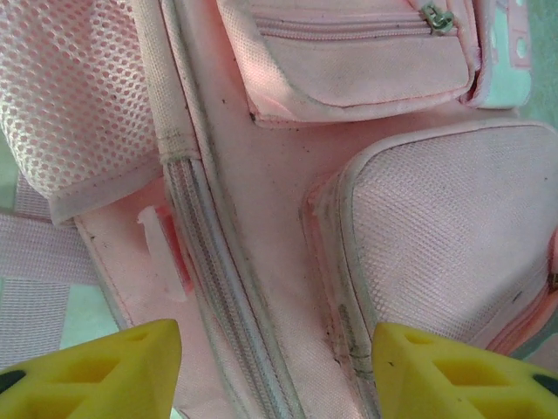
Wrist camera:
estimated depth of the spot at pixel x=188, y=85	0.107 m
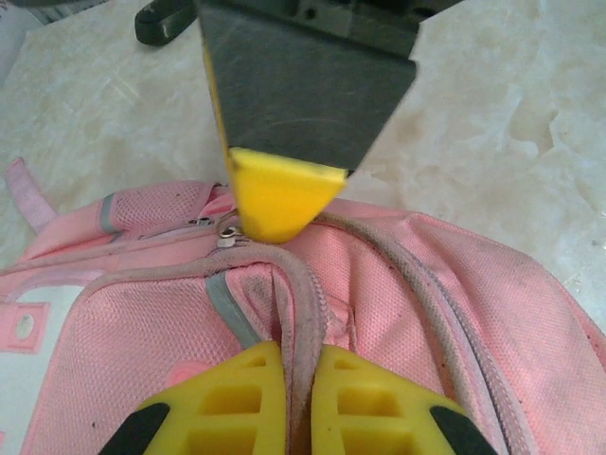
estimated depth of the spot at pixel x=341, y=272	0.122 m
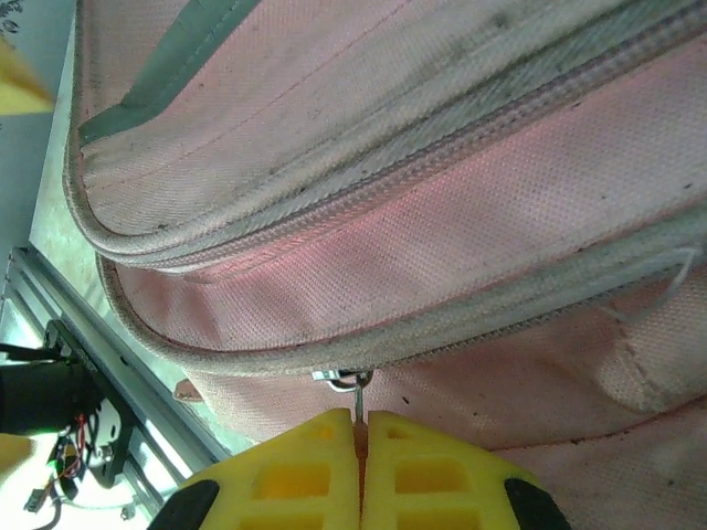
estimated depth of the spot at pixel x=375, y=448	0.073 m
